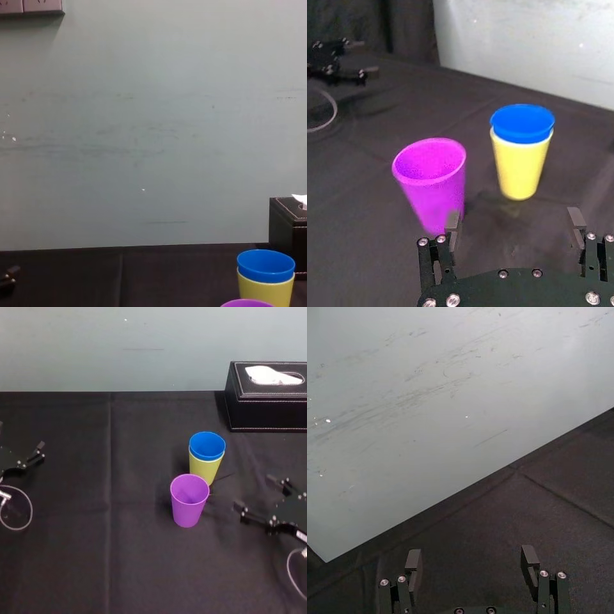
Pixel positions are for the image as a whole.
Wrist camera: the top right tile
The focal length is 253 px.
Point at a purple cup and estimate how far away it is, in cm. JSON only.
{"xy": [431, 182], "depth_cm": 20.3}
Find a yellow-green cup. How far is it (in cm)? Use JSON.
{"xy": [520, 169], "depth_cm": 25.6}
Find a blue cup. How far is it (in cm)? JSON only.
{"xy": [522, 123], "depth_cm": 28.5}
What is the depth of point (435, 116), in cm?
46.2
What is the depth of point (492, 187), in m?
0.312
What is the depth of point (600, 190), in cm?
30.6
